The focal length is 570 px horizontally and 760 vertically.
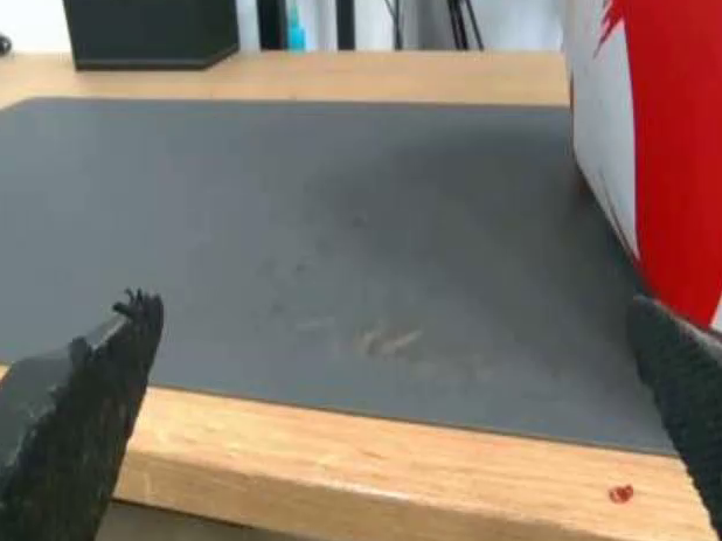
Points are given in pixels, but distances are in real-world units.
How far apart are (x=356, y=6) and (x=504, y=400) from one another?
5.739ft

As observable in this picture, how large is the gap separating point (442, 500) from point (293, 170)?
28.7 cm

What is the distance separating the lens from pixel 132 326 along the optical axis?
112 mm

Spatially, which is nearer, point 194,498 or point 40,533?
point 40,533

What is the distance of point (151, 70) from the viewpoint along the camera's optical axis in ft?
2.559

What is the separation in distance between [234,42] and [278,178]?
473 mm

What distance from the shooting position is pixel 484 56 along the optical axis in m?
0.751

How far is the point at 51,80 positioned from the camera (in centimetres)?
76.0

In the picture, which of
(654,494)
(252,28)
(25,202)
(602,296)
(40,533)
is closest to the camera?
(40,533)

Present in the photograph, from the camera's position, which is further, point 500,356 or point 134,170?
point 134,170

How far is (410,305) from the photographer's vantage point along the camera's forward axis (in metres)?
0.294

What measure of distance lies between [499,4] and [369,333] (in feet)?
8.971

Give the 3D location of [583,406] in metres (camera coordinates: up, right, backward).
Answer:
(-0.042, 0.092, -0.234)

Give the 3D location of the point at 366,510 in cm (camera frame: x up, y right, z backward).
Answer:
(-6.7, 0.2, -20.9)

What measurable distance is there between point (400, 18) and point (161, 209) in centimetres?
168.1

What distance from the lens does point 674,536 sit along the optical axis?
189 mm

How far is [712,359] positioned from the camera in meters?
0.097

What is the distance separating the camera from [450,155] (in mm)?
458

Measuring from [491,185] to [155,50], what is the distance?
1.781 ft

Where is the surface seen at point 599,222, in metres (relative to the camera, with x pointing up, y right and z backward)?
(0.023, 0.149, -0.360)

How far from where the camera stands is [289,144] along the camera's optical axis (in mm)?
501

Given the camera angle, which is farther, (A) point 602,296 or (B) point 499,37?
(B) point 499,37

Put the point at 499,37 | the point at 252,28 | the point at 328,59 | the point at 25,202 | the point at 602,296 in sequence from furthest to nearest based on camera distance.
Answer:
the point at 499,37, the point at 252,28, the point at 328,59, the point at 25,202, the point at 602,296
